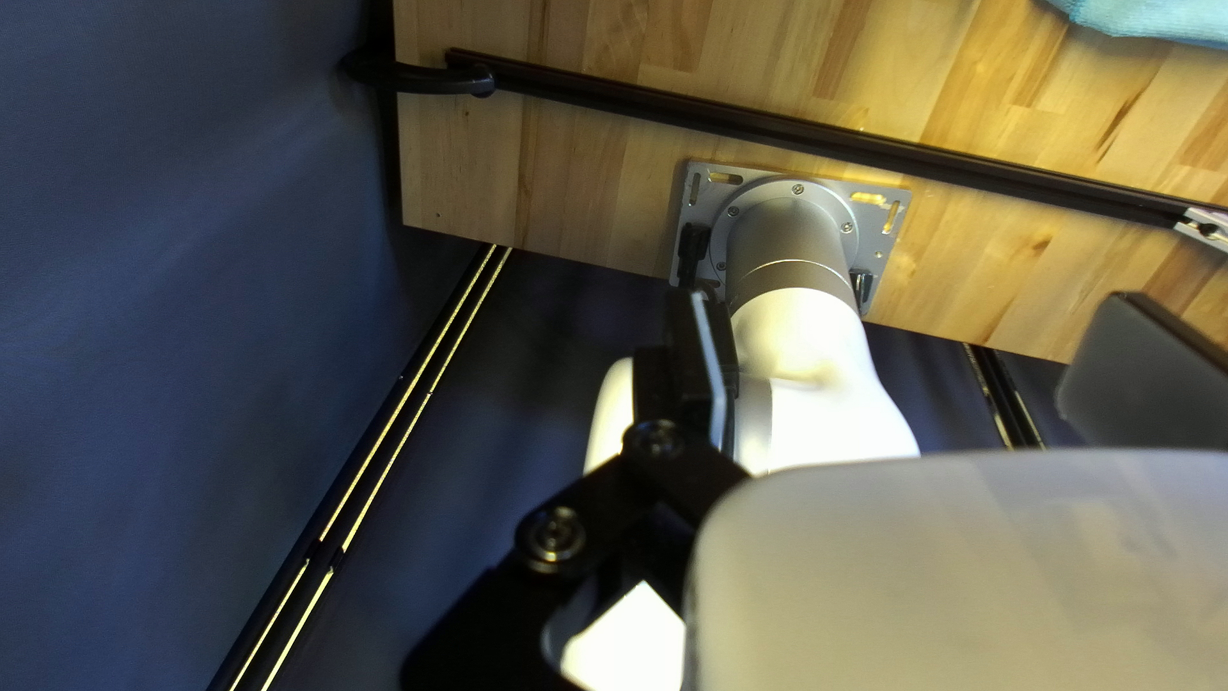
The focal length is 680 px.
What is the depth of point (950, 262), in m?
0.579
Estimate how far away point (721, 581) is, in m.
0.069
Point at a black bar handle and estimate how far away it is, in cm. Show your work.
Location: (373, 68)
Endpoints: (340, 64), (495, 85)
Apparent size = sqrt((495 - 340)^2 + (85 - 64)^2) = 156 px
Physical size: about 11.9 cm
Depth = focal length * physical size / apparent size = 680 * 11.9 / 156 = 51.9 cm
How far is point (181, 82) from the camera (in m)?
0.366
